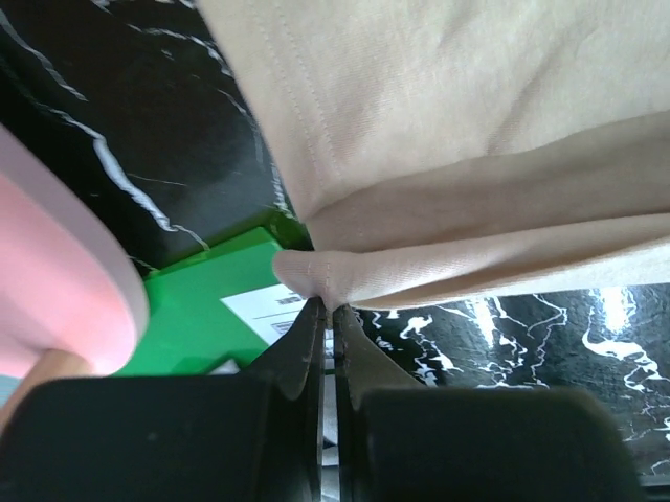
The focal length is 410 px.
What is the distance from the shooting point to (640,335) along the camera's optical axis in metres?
0.199

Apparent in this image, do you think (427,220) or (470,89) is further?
(427,220)

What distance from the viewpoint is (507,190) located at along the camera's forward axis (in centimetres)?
13.8

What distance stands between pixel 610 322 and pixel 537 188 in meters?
0.104

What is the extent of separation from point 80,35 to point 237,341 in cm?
15.9

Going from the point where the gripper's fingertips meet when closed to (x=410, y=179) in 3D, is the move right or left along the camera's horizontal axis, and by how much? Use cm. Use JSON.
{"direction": "right", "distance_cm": 2.8}

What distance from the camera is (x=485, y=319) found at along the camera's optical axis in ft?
0.674

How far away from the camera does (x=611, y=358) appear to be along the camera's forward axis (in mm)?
215

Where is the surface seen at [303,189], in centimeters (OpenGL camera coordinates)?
(-1.2, 2.3, -14.3)

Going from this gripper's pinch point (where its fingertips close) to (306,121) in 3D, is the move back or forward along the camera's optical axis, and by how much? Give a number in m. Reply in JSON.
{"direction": "back", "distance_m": 0.022}

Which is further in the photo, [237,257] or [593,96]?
[237,257]

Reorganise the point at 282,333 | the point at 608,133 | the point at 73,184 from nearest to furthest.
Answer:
the point at 282,333 → the point at 608,133 → the point at 73,184

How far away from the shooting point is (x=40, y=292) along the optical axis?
18.4cm

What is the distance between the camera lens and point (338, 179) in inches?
5.49

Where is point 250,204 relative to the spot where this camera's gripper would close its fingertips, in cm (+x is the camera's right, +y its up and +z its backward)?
(-3.4, 4.1, -2.3)

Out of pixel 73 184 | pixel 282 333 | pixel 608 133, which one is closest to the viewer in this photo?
pixel 282 333

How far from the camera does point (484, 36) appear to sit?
0.107m

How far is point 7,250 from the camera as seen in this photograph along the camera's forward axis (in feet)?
0.547

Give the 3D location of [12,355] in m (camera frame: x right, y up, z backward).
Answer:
(-0.182, -0.056, -0.227)

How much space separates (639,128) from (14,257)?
23.6 cm

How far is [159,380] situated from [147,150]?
148mm

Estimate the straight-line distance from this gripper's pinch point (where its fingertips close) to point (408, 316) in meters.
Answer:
0.074

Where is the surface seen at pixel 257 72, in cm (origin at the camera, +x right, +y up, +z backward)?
(-2.3, 5.4, -11.9)

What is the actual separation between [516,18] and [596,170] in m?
0.058

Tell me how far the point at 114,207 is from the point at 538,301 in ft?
0.657

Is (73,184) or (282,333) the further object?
(73,184)

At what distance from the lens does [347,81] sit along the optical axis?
0.389 feet
